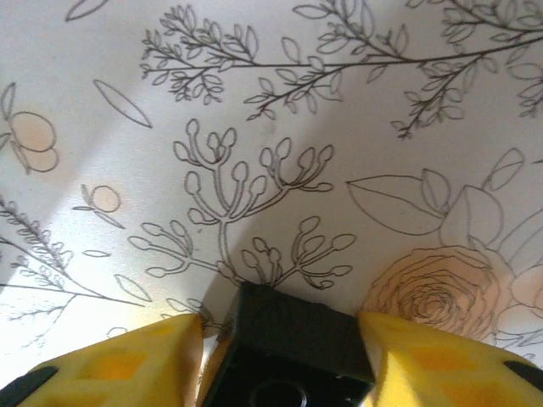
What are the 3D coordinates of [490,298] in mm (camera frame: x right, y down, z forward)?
(58, 26, 87)

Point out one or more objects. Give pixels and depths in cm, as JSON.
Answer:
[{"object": "black lego", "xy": [292, 335], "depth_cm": 7.6}, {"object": "desk", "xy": [254, 128], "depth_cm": 7.1}]

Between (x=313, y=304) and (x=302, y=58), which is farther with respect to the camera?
(x=313, y=304)

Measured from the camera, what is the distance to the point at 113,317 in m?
0.091

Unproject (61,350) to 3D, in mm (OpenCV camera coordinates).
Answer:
(-62, 43, 96)

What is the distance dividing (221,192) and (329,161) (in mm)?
26

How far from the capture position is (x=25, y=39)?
2.53 inches

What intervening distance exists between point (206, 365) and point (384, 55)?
0.089 metres

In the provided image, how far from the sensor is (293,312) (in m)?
0.082

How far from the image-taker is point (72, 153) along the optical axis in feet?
0.239

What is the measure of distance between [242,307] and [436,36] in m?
0.070

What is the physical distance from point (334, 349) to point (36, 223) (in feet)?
0.255

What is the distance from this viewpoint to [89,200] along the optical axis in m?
0.077

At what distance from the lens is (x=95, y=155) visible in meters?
0.073

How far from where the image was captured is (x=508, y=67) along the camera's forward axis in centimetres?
6.6

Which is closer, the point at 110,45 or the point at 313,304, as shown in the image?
the point at 110,45

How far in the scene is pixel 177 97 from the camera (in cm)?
6.8
